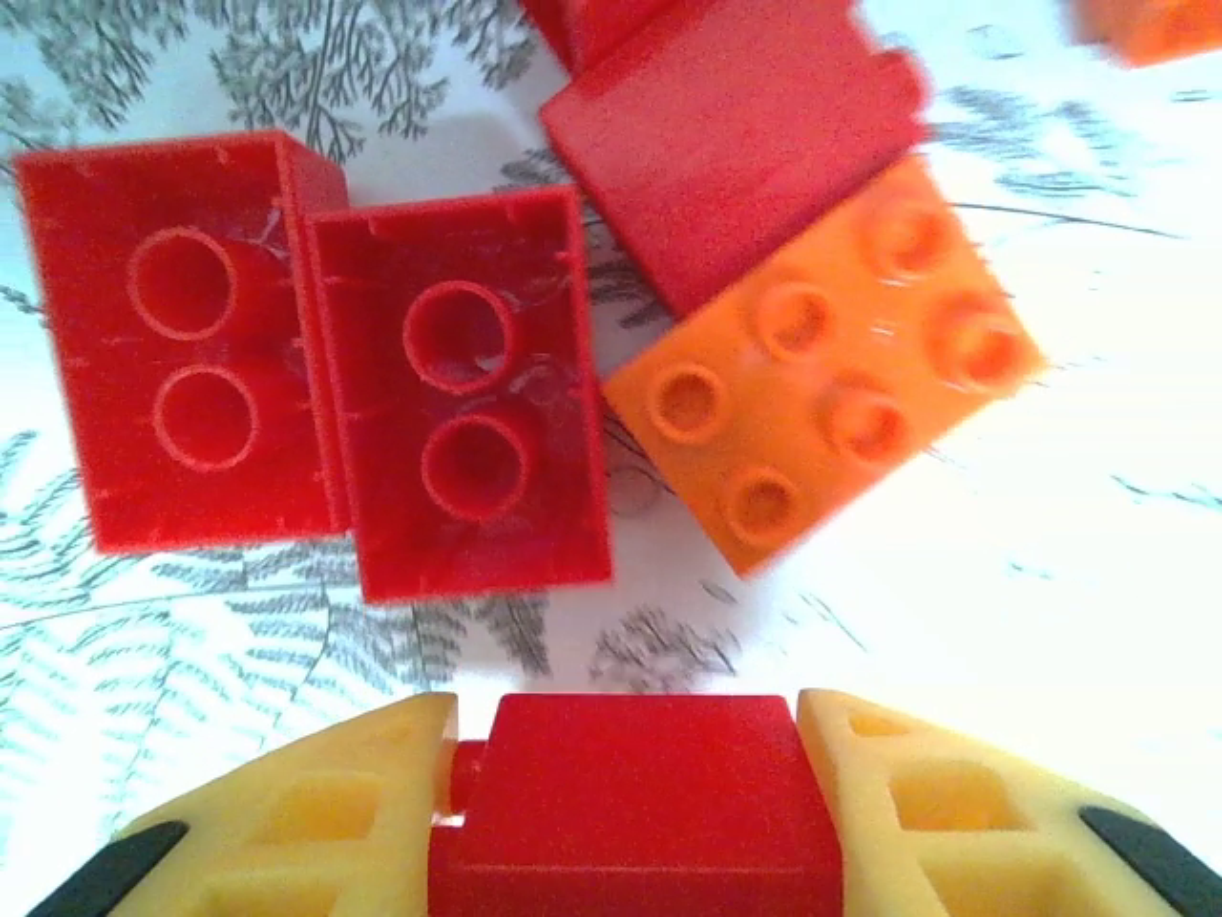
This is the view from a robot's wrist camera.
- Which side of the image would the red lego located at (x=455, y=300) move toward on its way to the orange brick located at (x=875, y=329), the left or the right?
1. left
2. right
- 2.
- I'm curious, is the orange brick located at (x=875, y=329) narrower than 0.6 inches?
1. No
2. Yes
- 1.
